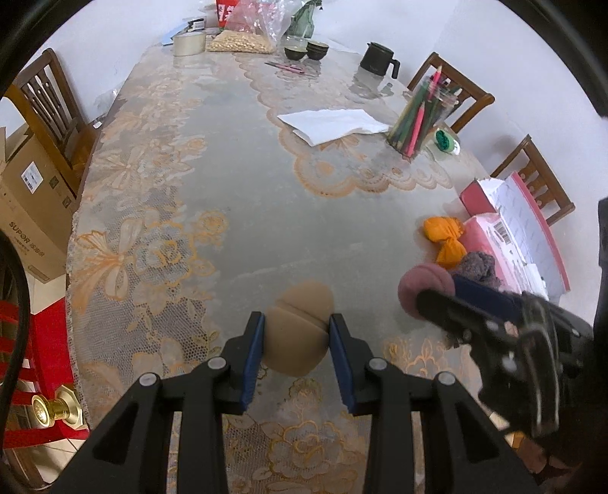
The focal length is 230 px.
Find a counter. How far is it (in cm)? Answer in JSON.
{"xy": [243, 190], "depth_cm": 21.9}
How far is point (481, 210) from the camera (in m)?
0.28
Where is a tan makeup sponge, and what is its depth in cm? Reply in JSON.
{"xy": [298, 326], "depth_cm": 11.0}
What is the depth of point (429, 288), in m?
0.11
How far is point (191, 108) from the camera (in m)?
0.27
